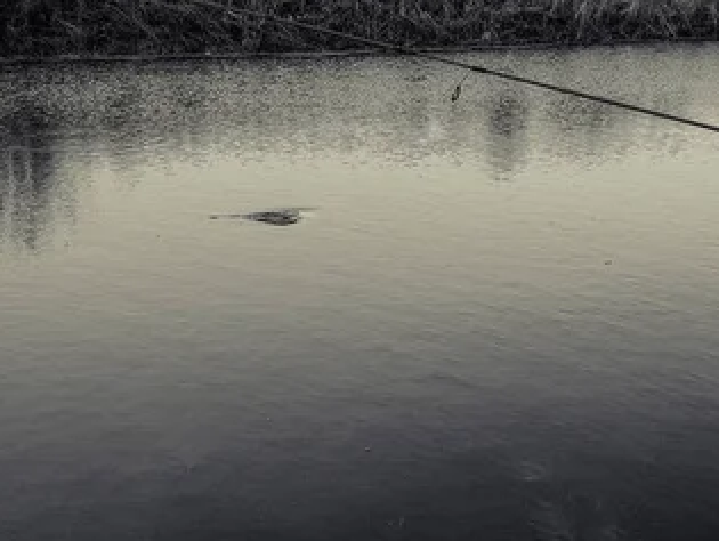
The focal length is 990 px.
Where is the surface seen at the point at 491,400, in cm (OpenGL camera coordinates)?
(73, -72, -541)

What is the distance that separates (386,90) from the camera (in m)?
16.4

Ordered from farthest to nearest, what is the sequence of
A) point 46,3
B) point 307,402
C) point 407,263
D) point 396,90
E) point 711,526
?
point 46,3 → point 396,90 → point 407,263 → point 307,402 → point 711,526

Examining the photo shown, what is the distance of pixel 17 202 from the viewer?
31.9 ft

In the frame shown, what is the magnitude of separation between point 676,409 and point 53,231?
18.6ft

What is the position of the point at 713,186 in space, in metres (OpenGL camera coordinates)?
(3.61, 0.87, -9.91)

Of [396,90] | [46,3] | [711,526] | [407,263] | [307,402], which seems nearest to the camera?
[711,526]

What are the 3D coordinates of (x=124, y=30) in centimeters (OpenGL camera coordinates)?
(-475, 485, -2097)

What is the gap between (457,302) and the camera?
6878 millimetres

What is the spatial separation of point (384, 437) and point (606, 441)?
114 cm

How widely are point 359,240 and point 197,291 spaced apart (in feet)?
5.55

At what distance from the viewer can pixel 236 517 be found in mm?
4419

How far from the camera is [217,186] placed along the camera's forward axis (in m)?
10.2

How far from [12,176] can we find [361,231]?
13.7 ft

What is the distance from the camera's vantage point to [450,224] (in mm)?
8784

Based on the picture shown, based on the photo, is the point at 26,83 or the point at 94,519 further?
the point at 26,83

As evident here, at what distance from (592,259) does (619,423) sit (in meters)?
2.81

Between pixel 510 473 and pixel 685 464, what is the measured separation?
88 cm

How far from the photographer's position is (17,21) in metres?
20.5

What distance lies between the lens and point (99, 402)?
546 centimetres

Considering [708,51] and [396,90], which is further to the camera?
[708,51]

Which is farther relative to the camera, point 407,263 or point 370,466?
point 407,263

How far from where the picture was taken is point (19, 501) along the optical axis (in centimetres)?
454
